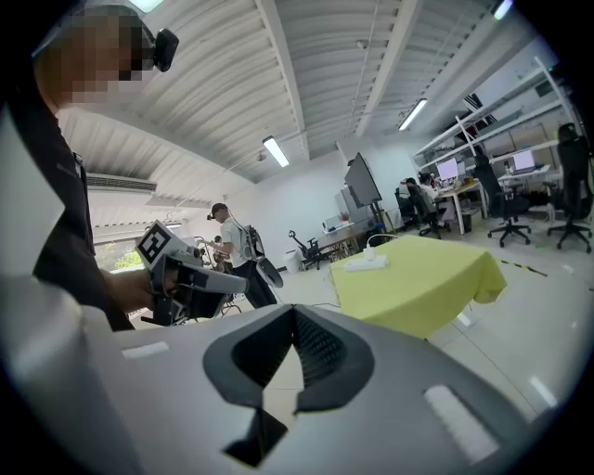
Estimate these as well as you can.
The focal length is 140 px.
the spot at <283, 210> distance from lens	3.84 metres
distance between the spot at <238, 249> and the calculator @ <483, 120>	no calculator visible
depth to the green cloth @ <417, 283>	0.36 metres
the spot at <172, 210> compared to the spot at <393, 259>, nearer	the spot at <393, 259>
